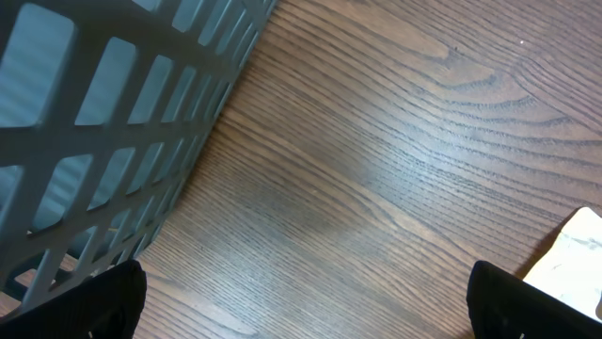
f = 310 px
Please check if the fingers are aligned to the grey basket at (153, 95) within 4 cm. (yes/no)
No

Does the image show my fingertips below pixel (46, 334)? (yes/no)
No

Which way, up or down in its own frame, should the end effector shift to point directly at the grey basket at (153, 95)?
Up

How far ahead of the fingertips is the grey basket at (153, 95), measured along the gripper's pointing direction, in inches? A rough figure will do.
2 in

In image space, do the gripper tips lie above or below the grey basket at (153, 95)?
Below

